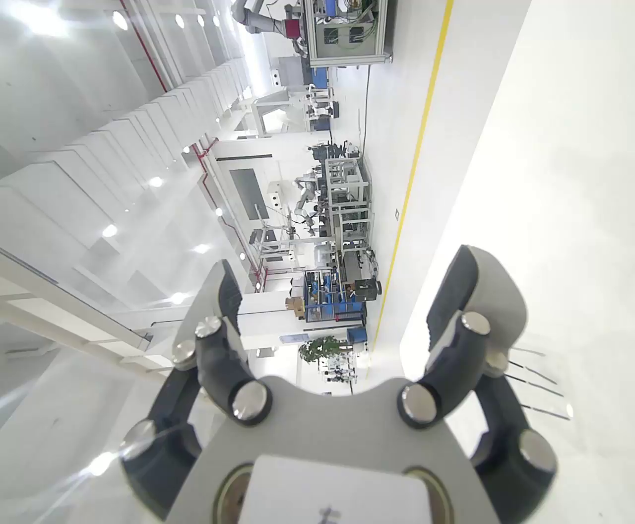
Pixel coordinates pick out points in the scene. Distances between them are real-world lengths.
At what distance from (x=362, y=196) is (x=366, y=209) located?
0.837 ft

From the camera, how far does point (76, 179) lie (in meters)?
3.426

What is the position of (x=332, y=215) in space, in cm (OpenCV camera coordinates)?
(-8.9, -58.8, 436.4)

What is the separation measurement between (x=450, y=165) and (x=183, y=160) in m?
6.297

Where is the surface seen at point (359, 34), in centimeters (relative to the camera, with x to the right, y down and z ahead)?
(24.7, -228.5, 239.8)

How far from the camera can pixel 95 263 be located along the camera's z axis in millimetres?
3869

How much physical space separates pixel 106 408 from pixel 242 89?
7.947 m

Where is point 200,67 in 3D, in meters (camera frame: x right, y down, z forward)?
(-3.548, -4.638, 5.768)

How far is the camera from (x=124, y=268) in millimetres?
4237

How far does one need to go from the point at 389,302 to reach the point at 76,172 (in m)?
5.239

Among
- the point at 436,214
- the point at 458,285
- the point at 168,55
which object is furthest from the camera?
the point at 168,55

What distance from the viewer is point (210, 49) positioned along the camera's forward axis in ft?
19.499

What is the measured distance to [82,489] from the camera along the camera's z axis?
3013 millimetres

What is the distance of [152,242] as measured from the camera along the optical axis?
182.60 inches

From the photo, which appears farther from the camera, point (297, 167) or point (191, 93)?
point (297, 167)

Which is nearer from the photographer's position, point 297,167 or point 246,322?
point 246,322

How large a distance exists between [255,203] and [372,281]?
4960mm

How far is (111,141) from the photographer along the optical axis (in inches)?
147.93

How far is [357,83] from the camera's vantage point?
13.682 ft

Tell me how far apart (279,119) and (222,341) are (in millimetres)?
7852

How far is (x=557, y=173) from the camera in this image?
0.697 ft

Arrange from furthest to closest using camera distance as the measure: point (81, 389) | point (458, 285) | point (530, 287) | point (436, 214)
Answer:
1. point (81, 389)
2. point (436, 214)
3. point (530, 287)
4. point (458, 285)

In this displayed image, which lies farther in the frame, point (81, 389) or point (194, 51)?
point (194, 51)
